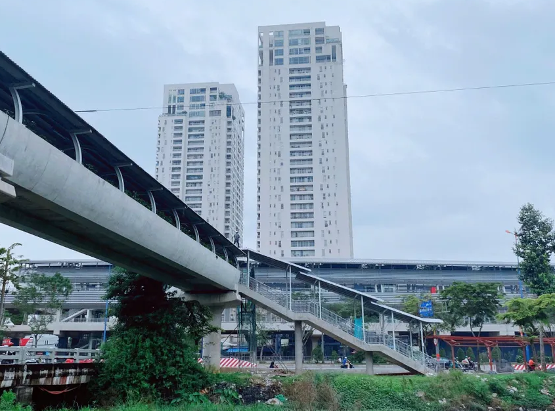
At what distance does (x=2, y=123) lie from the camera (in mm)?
14301

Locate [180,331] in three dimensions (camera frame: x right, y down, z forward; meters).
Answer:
(-4.52, 5.85, 27.17)

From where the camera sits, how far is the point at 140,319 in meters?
26.8

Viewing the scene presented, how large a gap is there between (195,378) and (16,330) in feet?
141

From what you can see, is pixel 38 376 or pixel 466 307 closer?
pixel 38 376

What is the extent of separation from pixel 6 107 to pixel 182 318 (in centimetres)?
1368

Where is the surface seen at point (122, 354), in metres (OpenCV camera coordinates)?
(-6.74, 6.45, 25.41)

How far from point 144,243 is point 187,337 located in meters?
7.07

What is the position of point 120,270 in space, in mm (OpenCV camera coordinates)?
(-7942, 3294, 29335)

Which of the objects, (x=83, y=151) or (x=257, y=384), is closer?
(x=83, y=151)

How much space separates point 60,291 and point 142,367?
114 ft

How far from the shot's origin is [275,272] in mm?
70793

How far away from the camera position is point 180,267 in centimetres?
2745

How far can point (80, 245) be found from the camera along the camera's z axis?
22.8 meters

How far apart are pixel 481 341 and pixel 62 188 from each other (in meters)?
34.6

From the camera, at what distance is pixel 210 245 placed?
1366 inches

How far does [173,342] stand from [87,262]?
52348mm

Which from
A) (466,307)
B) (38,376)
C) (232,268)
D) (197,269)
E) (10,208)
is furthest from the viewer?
(466,307)

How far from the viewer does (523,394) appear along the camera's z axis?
2928cm

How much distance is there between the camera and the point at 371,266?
76920 millimetres

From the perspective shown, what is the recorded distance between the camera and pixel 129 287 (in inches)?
1123

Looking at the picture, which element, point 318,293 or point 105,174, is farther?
point 318,293

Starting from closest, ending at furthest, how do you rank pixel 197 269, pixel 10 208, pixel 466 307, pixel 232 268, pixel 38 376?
pixel 10 208, pixel 38 376, pixel 197 269, pixel 232 268, pixel 466 307
